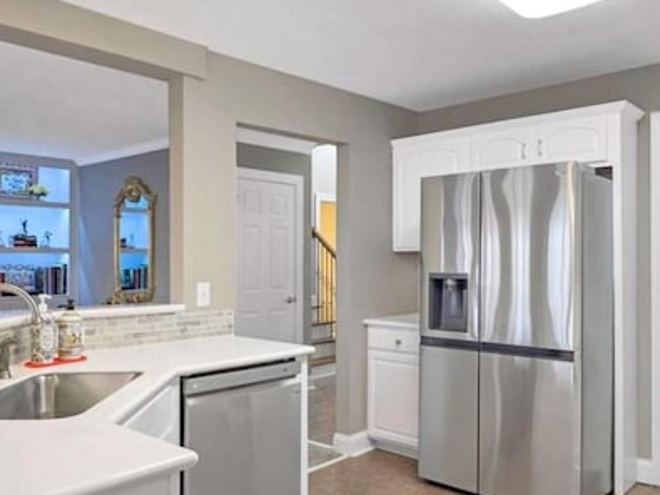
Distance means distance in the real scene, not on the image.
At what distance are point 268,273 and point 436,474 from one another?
10.5 feet

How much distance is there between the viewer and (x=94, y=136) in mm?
5839

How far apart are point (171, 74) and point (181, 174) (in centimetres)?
51

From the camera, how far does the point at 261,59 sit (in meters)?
3.28

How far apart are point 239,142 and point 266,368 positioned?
3.61 meters

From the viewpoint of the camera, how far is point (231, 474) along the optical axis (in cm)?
241

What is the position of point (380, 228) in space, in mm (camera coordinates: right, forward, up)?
(364, 4201, 135)

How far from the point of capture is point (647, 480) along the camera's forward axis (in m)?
3.29

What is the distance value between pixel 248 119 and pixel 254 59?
326 mm

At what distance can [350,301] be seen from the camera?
396cm

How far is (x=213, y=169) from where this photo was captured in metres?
3.12

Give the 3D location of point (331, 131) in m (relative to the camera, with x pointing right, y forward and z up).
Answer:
(0.01, 3.82, 0.75)

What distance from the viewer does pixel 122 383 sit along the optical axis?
217 cm

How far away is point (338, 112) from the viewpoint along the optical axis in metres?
3.88

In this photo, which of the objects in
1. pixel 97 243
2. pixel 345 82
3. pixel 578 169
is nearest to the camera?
pixel 578 169

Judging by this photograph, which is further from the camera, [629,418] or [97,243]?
[97,243]

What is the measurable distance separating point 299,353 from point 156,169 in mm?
4094

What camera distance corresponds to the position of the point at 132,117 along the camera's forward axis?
5.11 m

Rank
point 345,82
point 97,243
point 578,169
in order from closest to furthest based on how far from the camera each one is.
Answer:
point 578,169, point 345,82, point 97,243

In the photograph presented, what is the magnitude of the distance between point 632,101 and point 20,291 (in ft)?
10.8

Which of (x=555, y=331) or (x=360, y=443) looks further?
(x=360, y=443)

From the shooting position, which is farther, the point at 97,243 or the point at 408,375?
the point at 97,243

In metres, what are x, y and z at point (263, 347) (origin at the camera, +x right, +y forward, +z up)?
(-0.31, 2.74, -0.47)
